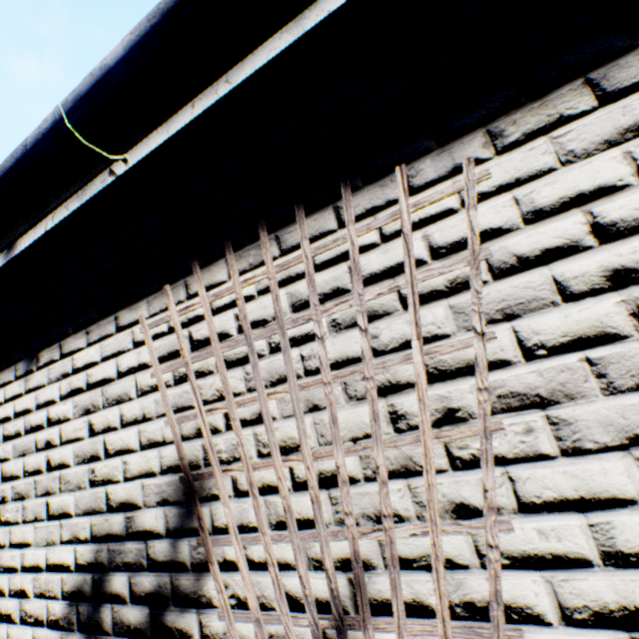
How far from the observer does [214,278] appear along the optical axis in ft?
4.52

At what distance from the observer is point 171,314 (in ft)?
4.67

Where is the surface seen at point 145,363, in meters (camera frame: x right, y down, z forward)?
(-0.82, 0.21, 1.50)

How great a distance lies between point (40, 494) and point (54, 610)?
542mm

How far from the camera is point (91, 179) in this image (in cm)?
154

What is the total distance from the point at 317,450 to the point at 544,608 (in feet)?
2.17

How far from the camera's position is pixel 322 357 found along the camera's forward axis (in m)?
1.06

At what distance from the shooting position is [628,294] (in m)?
0.76

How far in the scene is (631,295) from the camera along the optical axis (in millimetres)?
759

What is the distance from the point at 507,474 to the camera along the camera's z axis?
0.82m

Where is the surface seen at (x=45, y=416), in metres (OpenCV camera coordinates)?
(-1.55, 0.55, 1.81)

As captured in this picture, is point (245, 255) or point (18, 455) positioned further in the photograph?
point (18, 455)

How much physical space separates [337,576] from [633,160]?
139 centimetres

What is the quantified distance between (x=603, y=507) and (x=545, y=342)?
0.39 metres

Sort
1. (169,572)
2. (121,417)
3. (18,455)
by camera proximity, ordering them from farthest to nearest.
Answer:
(18,455), (121,417), (169,572)

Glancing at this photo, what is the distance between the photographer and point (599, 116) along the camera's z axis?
0.84 metres

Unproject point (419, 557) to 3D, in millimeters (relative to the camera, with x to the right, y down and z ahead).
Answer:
(275, 653, 876)

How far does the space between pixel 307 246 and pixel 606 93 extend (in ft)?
3.02

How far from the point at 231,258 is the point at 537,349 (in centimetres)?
110

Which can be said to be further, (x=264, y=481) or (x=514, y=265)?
(x=264, y=481)

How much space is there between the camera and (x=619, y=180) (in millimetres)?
801

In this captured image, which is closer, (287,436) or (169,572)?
(287,436)

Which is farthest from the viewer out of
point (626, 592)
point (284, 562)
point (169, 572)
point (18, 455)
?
point (18, 455)
